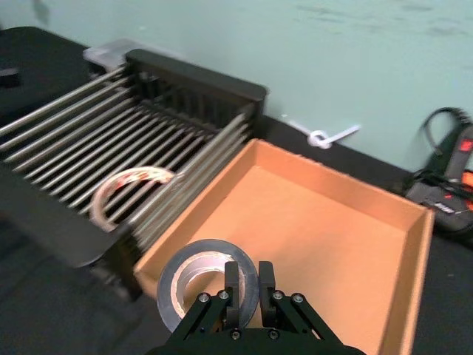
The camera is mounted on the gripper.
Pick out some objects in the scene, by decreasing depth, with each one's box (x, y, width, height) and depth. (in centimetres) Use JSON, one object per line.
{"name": "clear plastic container", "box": [83, 38, 99, 36], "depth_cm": 47.8}
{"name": "black metal roller rack", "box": [0, 50, 267, 249], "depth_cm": 40.6}
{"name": "beige tape roll", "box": [90, 166, 84, 66], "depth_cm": 29.7}
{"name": "orange cardboard box", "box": [135, 140, 298, 215], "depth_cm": 28.8}
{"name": "black power tool", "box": [404, 107, 69, 133], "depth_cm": 28.6}

